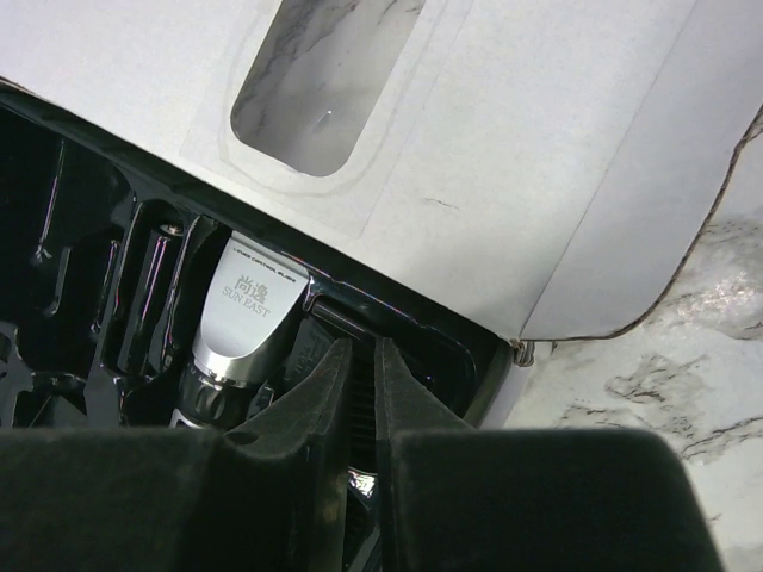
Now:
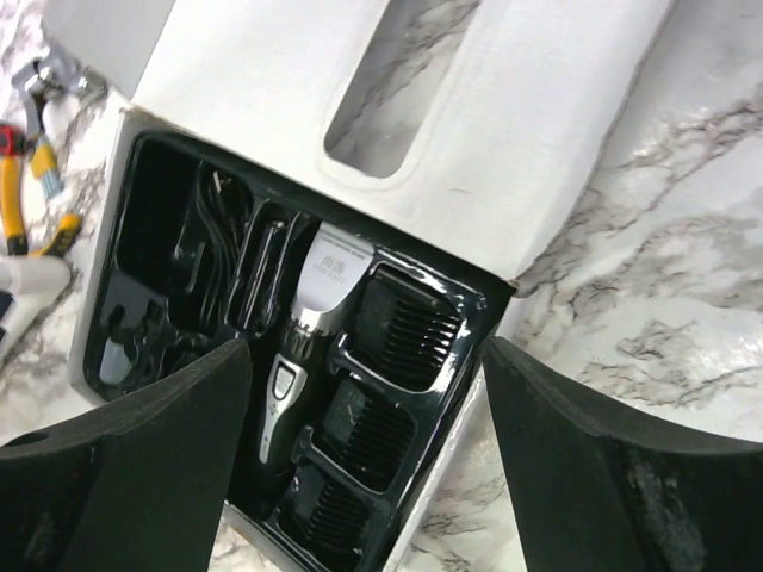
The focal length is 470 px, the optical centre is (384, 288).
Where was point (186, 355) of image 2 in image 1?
[53, 400]
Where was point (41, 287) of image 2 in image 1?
out of view
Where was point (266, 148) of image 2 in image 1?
[144, 120]
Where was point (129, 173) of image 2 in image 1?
out of view
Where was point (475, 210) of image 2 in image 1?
[458, 230]
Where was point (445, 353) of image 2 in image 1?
hidden
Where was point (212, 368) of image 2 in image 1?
on the gripper
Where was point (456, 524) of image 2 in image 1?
out of view
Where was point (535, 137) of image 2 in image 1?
[549, 125]
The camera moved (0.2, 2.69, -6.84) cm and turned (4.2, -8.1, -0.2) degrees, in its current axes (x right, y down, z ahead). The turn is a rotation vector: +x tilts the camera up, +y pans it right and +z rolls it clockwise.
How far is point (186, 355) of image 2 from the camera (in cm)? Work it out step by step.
Match in image 1: (53, 400)
Lens distortion: small
With the camera's turn undone = (53, 400) rotated by (-4.2, 8.1, 0.2) degrees = (138, 425)
Parallax in y = 425 - 355 = 70 px
Pixels from centre = 425 - 288 = 137 px
Depth = (focal length × move down - pixels from centre × move ahead) / parallax = (470 × 2.69 - 137 × (-6.84)) / 70 = (1264.3 - (-937.08)) / 70 = 2201.38 / 70 = 31.4 cm
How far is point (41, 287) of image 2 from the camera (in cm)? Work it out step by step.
Match in image 1: out of view, so can't triangulate
Depth by eye ≈ 40.4 cm
